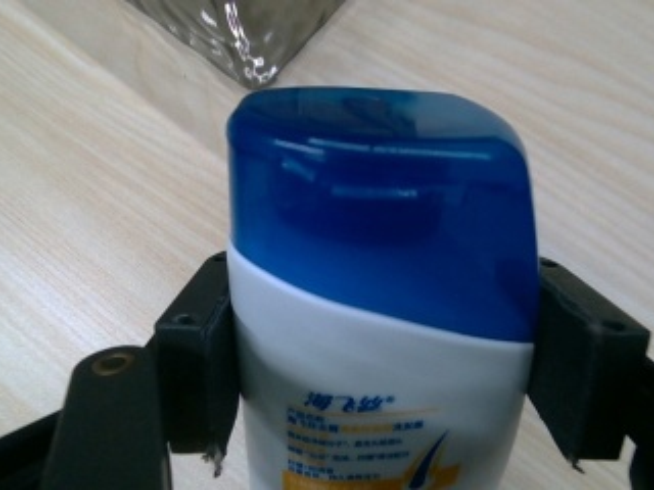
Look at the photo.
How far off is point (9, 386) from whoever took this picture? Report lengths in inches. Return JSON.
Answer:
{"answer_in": 6.9}
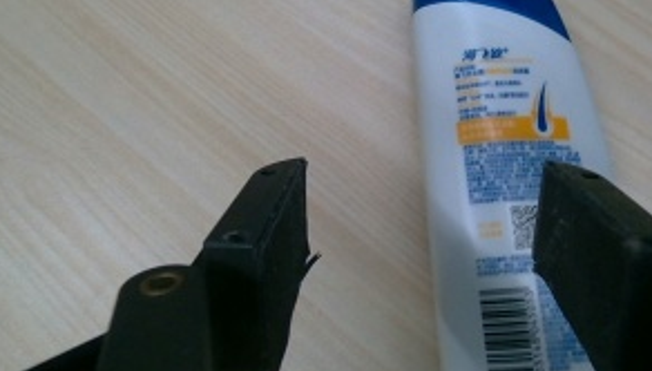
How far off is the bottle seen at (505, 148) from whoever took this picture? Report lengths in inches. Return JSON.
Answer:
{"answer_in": 5.5}
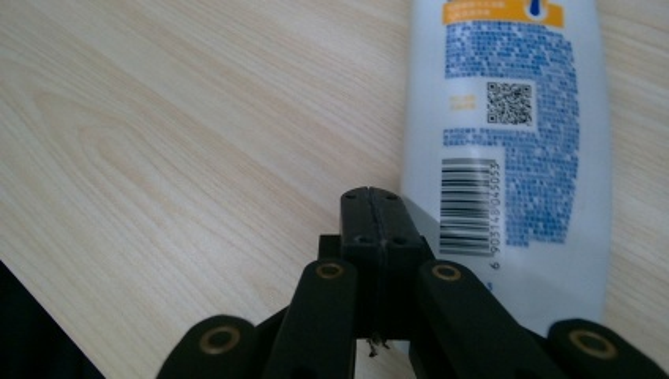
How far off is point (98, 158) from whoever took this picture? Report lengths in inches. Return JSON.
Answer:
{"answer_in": 6.3}
